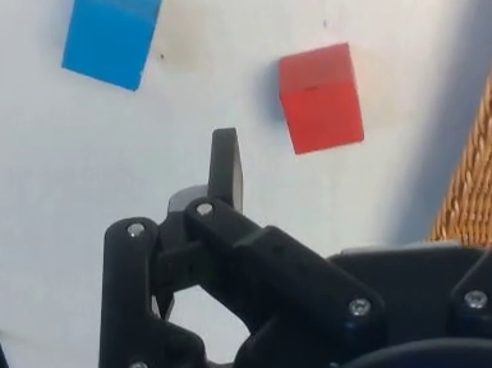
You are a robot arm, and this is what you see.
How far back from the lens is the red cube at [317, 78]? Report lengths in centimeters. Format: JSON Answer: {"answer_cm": 50.1}
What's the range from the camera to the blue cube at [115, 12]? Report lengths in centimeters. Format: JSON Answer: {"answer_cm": 46.5}
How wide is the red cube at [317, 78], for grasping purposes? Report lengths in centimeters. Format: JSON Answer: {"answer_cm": 4.8}
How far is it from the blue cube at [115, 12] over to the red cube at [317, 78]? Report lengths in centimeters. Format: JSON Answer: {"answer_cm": 13.1}
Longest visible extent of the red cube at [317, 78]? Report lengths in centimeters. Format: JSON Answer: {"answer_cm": 6.7}
